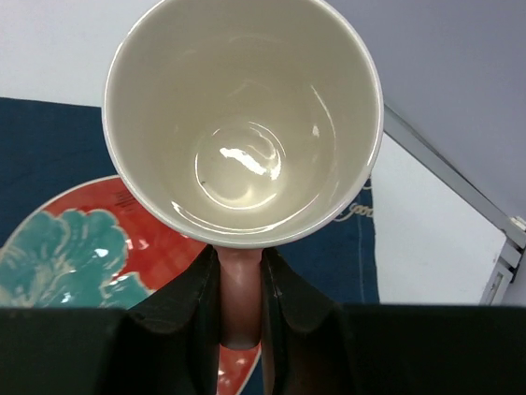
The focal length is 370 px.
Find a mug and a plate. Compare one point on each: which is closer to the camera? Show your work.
Mug: pixel (244, 109), depth ≈ 14.8 cm
Plate: pixel (90, 249), depth ≈ 30.1 cm
Depths: 14.8 < 30.1
Answer: mug
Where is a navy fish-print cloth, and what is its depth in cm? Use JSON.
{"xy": [15, 153], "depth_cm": 30.9}
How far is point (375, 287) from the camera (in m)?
0.370
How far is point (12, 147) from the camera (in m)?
0.309
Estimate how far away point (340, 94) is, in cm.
12.1
